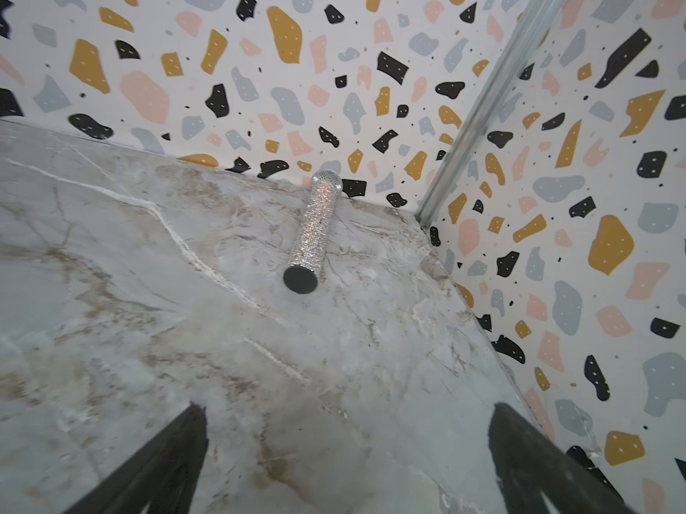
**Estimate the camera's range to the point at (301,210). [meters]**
0.44 meters

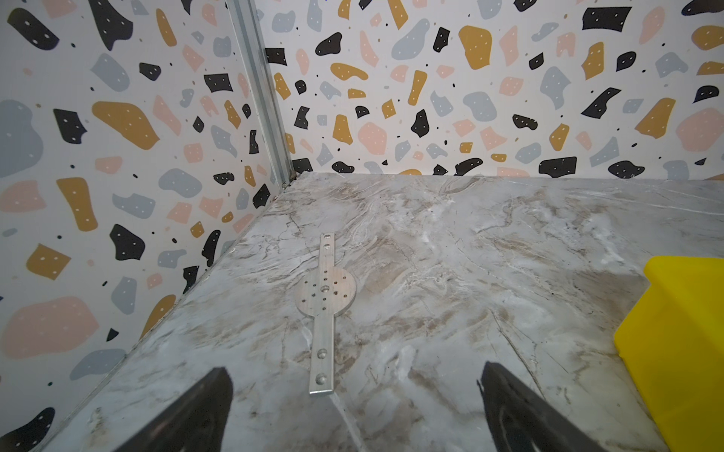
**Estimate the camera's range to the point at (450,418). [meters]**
0.18 meters

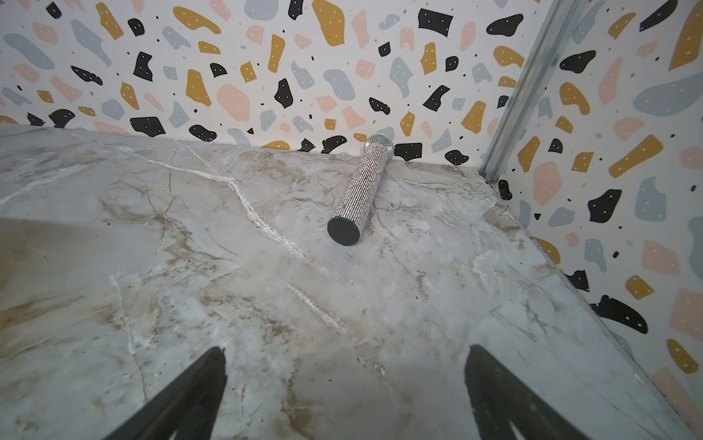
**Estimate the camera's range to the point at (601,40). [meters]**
0.32 meters

